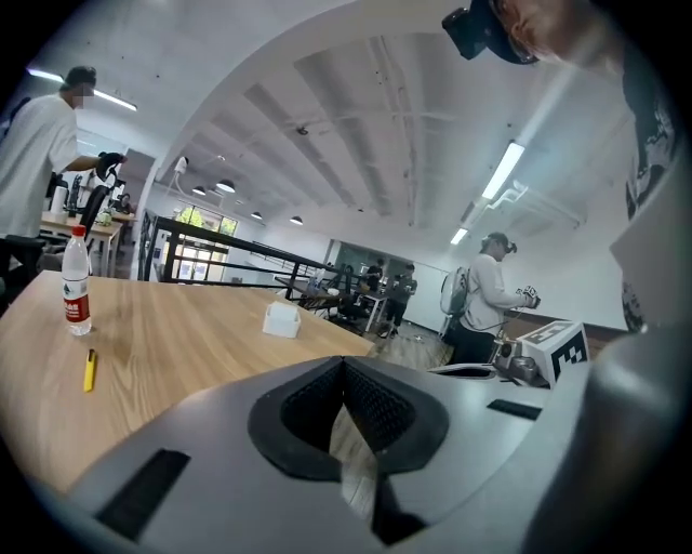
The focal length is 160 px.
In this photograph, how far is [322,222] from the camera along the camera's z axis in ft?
18.50

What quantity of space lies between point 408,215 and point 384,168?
6.602 feet

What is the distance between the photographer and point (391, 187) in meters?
3.89

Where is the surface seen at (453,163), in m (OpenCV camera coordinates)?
(1.982, -2.027, 2.219)

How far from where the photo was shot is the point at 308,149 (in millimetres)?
3285

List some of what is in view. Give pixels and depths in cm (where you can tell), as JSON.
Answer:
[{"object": "holder", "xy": [281, 317], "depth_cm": 56.0}, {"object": "bottle", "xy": [74, 295]}]

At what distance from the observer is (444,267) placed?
4.70 meters

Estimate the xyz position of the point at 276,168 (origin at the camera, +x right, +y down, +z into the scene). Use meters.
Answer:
(-1.940, -3.230, 4.093)

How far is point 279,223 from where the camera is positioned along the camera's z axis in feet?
19.01

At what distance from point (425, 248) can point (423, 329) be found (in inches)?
103.20

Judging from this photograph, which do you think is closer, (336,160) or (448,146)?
(448,146)

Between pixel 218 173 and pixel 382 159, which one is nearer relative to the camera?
pixel 382 159

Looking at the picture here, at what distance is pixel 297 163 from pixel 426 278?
5.11 metres

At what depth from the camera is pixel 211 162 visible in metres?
3.70

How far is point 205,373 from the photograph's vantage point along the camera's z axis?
24.3 centimetres

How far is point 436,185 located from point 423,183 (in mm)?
292

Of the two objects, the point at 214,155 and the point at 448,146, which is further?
the point at 214,155

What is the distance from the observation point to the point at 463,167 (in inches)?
85.26
